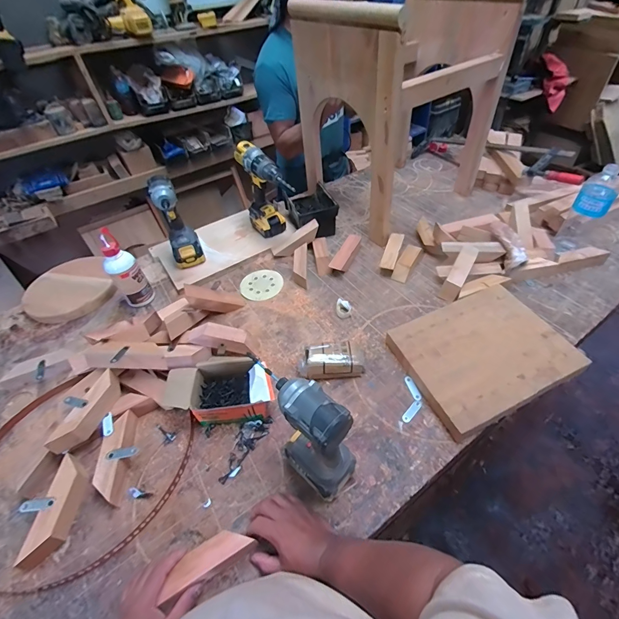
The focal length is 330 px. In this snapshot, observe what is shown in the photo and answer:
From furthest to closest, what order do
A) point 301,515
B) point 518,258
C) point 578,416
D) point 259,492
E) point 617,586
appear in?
1. point 578,416
2. point 617,586
3. point 518,258
4. point 259,492
5. point 301,515

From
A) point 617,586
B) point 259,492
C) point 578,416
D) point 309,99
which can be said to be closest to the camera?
point 259,492

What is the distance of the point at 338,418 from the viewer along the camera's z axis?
42.9cm

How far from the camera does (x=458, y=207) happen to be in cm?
114.8

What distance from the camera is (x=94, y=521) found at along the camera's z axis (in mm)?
603

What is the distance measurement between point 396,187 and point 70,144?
145.1 centimetres

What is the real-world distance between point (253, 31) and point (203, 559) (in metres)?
2.21

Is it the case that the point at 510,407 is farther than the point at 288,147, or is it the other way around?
the point at 288,147

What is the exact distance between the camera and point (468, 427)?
60.3cm

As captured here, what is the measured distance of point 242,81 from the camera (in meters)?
1.69

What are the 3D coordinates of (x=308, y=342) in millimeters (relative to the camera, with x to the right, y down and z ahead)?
(0, 77, 812)

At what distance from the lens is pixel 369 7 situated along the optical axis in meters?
0.65

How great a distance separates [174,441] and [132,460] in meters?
0.08

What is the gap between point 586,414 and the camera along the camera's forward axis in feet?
4.87

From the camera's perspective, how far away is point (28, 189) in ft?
5.09

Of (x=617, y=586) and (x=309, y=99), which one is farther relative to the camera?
(x=617, y=586)

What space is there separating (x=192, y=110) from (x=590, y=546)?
8.166ft

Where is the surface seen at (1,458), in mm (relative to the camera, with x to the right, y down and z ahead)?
(-590, 285, 692)

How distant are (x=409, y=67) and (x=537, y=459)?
1.59 meters

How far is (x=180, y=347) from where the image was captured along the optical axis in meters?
0.77

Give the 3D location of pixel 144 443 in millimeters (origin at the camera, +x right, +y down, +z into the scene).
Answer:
(-320, 259, 684)

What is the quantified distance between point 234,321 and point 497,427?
1.05m
